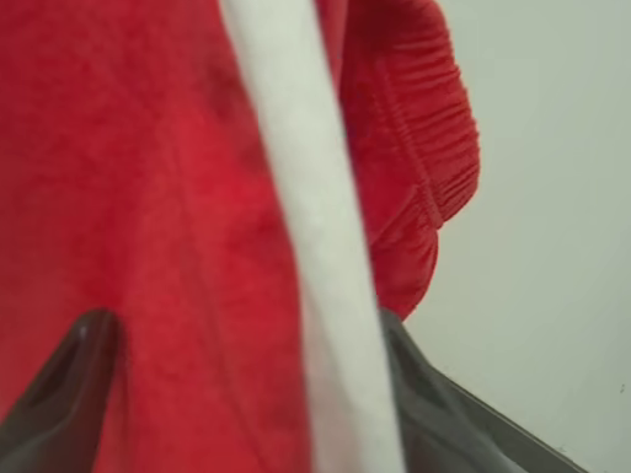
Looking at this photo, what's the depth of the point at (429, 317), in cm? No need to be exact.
75cm
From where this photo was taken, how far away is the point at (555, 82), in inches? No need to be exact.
21in
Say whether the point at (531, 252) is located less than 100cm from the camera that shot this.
yes
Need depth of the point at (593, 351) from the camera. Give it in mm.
586mm
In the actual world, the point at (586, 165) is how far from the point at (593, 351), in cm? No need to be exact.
18cm
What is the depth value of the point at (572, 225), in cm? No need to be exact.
57cm
